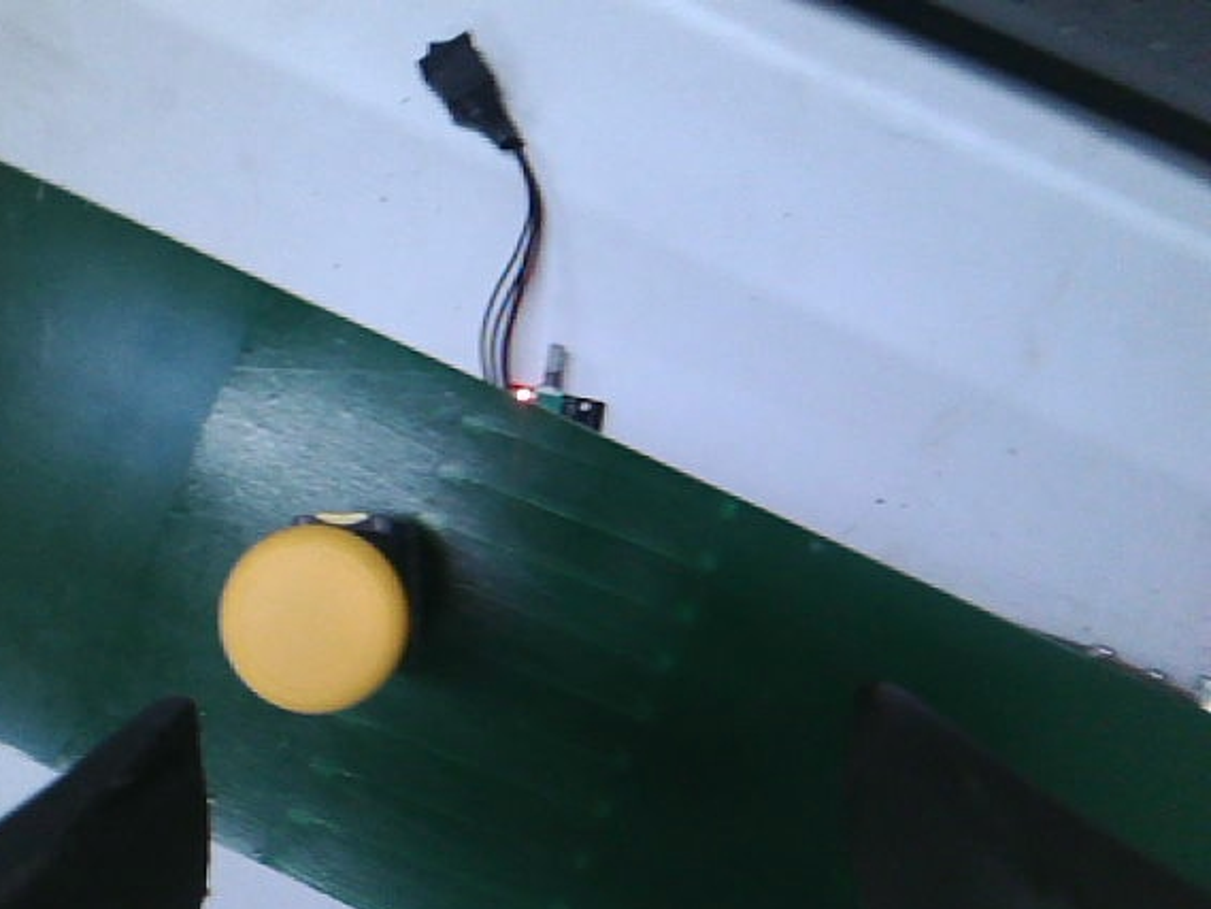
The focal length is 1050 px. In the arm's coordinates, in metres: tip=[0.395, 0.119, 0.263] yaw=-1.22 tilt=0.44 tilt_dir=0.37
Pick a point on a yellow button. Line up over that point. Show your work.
Yellow button: pixel (313, 616)
Spot straight below the gripper: (554, 655)
Offset right in the image ≈ -0.042 m
Offset up in the image ≈ 0.015 m
Image right, in the arm's axes = (cos(yaw), sin(yaw)) = (cos(-1.22), sin(-1.22)) = (0.344, -0.939)
Image up, in the arm's axes = (-sin(yaw), cos(yaw)) = (0.939, 0.344)
Move = offset right × image right + offset up × image up = -0.042 × (0.344, -0.939) + 0.015 × (0.939, 0.344) = (0.000, 0.045) m
Goal = tip + move = (0.395, 0.119) + (0.000, 0.045) = (0.395, 0.164) m
Length of the move = √(0.000² + 0.045²) = 0.045 m
Lined up before the move (within 0.02 m)? 0.045 ≥ 0.02, so no
